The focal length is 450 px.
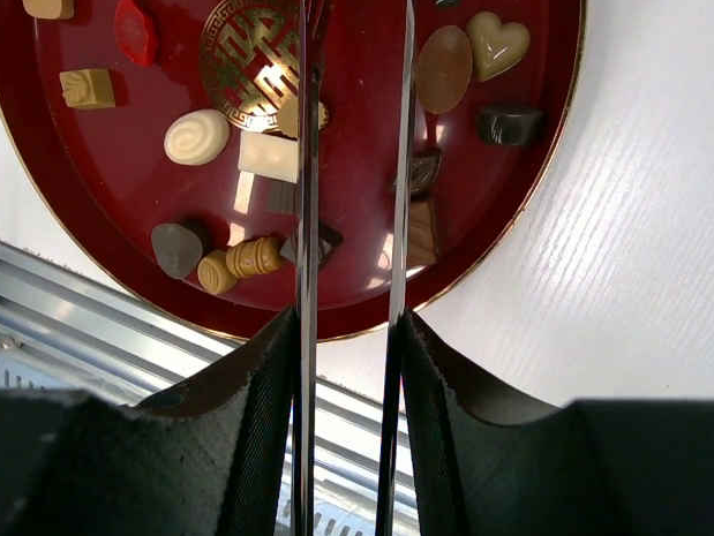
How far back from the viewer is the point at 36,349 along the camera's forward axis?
1.101ft

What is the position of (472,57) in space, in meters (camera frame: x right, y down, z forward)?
(0.050, -0.092, 0.195)

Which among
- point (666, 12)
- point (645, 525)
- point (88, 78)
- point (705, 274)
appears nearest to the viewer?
point (645, 525)

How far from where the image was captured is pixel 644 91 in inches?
7.91

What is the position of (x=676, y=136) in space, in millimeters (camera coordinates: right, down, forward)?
(146, -60, 203)

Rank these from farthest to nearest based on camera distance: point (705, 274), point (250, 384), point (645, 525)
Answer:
1. point (705, 274)
2. point (250, 384)
3. point (645, 525)

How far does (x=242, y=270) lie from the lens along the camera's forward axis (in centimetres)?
25.5

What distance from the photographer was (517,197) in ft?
0.673

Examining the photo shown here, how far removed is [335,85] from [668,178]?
16.6 cm

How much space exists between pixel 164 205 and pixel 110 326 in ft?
0.347

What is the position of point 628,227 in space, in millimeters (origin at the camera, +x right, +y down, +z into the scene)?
(133, -20, 220)

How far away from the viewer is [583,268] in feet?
0.756

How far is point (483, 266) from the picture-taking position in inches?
9.51

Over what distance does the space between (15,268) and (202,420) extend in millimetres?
347

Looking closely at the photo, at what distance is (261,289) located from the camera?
27.1 centimetres

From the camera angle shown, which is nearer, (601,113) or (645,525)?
(645,525)

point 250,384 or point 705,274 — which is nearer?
point 250,384

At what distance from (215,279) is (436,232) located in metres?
0.130

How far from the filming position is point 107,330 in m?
0.315

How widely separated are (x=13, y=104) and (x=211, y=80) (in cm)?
11.7

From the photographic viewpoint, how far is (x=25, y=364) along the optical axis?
0.343 metres

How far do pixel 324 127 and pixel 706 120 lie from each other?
6.93 inches

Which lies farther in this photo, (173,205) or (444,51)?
(173,205)
